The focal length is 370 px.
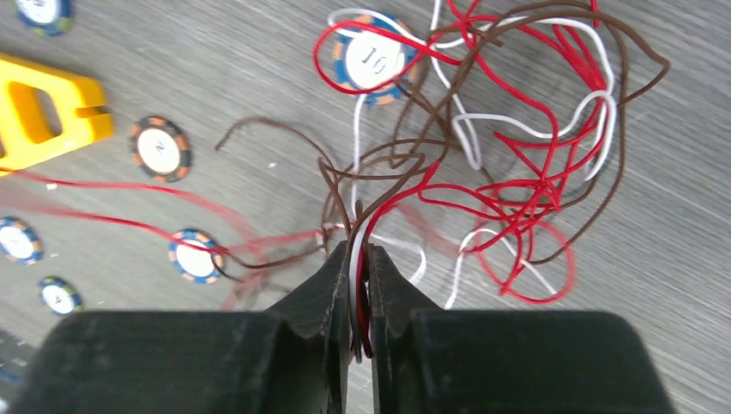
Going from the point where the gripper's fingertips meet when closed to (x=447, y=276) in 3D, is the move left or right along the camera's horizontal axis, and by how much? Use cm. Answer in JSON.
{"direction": "right", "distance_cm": 4.8}

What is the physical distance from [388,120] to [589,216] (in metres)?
0.108

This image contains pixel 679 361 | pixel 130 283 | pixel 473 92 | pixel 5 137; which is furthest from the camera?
pixel 130 283

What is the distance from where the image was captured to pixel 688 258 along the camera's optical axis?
0.175 m

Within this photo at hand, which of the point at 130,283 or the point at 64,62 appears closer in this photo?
the point at 64,62

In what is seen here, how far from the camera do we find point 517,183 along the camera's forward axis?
0.180 m

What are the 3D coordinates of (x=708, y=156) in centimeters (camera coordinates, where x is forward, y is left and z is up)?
(15.7, -14.5, 2.2)

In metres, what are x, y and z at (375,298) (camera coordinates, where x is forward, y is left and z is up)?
(0.088, -0.002, -0.021)

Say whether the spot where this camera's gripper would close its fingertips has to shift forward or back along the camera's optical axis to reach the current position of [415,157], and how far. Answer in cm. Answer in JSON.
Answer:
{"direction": "forward", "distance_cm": 3.5}

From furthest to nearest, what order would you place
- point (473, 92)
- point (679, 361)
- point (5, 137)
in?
point (5, 137), point (679, 361), point (473, 92)

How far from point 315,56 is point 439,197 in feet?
0.305

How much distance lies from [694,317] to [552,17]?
0.164m

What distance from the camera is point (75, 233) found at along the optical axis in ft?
0.884

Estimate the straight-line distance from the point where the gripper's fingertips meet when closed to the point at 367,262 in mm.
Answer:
26

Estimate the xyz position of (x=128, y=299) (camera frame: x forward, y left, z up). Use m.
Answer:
(0.284, 0.183, -0.070)

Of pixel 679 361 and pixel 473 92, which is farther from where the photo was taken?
pixel 679 361

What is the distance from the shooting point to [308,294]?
9.1 centimetres

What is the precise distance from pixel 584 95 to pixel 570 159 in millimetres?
28

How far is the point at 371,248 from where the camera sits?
133 mm

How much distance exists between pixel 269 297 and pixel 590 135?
0.206 meters

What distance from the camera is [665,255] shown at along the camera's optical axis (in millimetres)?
177

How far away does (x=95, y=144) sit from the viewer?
233 millimetres

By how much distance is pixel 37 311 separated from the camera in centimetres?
32.0

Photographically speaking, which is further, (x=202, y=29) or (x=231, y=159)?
(x=231, y=159)

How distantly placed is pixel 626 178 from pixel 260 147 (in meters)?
0.182

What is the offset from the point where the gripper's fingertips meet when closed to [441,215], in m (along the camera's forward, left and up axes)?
(0.047, -0.042, 0.013)

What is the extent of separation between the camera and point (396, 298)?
0.289ft
